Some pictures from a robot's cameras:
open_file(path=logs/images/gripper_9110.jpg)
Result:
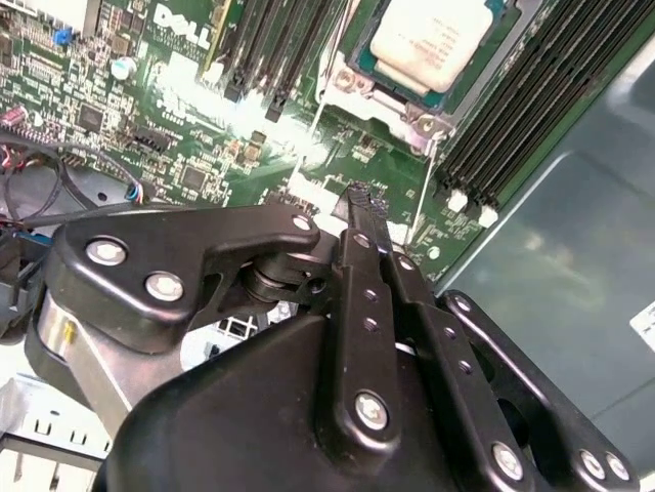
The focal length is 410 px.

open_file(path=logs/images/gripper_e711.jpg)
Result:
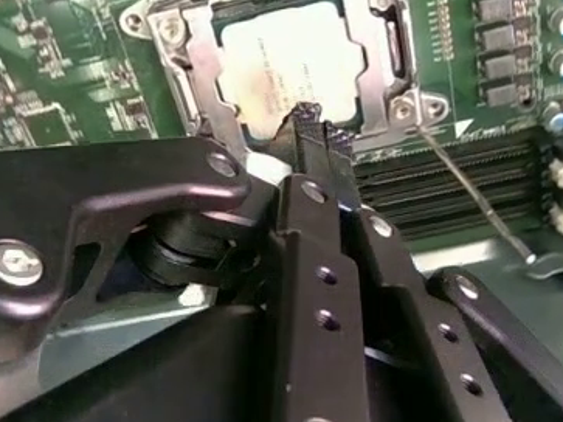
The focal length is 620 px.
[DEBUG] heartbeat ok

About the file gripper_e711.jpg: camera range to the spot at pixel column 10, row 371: 71 millimeters
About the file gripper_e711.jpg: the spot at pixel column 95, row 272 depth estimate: 96 millimeters
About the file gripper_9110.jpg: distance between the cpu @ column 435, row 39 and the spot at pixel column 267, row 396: 171 millimeters
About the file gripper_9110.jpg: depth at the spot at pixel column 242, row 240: 95 millimeters
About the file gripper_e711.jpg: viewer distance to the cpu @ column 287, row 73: 204 millimeters
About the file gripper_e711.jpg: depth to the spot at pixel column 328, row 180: 132 millimeters
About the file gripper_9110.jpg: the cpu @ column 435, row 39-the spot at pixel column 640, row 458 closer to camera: The spot at pixel column 640, row 458
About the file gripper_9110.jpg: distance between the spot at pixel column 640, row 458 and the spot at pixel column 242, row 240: 134 millimeters
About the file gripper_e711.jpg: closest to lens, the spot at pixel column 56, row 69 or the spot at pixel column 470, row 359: The spot at pixel column 470, row 359
